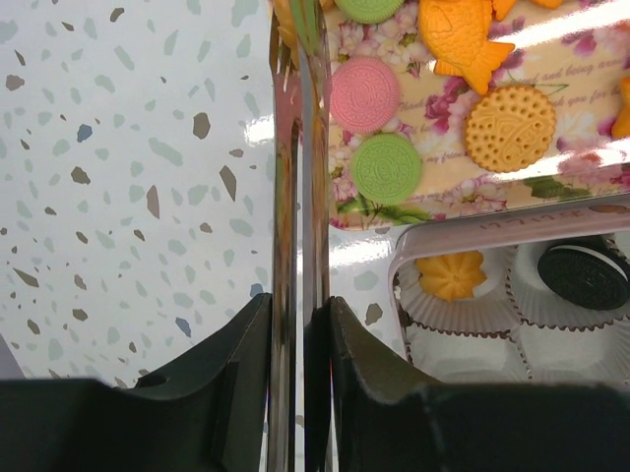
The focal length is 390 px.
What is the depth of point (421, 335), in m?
0.260
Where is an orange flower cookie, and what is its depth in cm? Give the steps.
Position in the image: (449, 277)
Endpoints: (419, 282), (482, 272)
Apparent span = sqrt((482 - 419)^2 + (282 - 272)^2) = 64 px
Actual span: about 4.0 cm
Depth = focal length * actual span / apparent span = 390 * 4.0 / 64 = 24.4 cm
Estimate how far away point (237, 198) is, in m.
0.290
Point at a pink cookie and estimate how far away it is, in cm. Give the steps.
Position in the image: (366, 88)
Endpoints: (362, 133), (368, 57)
Apparent span = sqrt((368 - 362)^2 + (133 - 57)^2) = 76 px
Actual span: about 4.4 cm
Depth = focal length * actual span / apparent span = 390 * 4.4 / 76 = 22.6 cm
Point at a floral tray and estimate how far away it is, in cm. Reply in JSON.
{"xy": [572, 53], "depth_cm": 20.0}
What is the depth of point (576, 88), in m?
0.205
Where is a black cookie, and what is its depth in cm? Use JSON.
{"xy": [589, 277], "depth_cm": 20.6}
